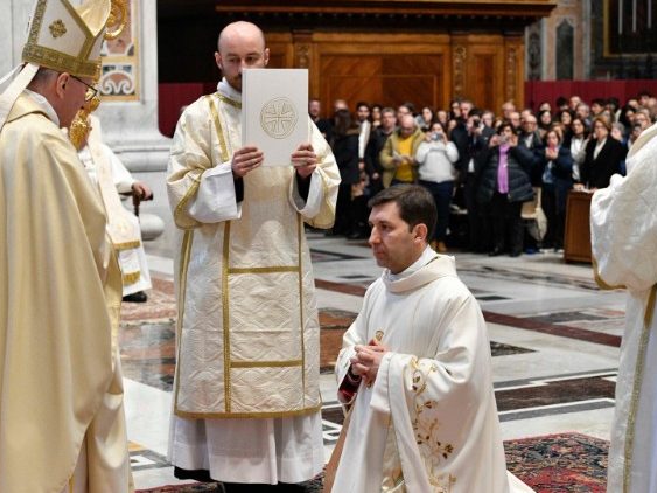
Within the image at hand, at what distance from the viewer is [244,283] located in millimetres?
5396

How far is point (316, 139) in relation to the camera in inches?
219

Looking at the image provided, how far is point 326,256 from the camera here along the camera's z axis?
14907 millimetres

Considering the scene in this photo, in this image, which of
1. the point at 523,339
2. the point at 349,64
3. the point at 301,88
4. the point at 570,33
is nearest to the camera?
the point at 301,88

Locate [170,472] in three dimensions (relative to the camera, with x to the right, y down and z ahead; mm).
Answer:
(-645, 924, 5917)

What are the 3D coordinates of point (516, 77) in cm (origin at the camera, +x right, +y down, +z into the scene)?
(298, -268, 2298)

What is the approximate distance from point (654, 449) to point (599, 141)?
1077cm

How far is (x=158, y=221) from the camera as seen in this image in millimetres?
13908

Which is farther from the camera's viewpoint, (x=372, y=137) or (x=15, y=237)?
(x=372, y=137)

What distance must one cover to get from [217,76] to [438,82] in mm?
3587

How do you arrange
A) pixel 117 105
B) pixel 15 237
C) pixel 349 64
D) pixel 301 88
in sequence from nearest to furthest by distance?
pixel 15 237 → pixel 301 88 → pixel 117 105 → pixel 349 64

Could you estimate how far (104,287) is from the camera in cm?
400

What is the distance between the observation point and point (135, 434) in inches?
262

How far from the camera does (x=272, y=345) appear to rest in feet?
17.7

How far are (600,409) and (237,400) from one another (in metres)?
2.49

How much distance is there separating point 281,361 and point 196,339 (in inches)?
12.9

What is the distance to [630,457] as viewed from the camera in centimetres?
386

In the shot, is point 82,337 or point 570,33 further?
point 570,33

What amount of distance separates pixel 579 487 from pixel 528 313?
198 inches

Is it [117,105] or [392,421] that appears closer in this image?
[392,421]

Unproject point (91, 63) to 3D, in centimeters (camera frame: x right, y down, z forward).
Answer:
(-65, -50, 395)

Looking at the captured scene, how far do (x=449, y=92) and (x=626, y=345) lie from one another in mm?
19004

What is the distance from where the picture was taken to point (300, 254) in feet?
18.0
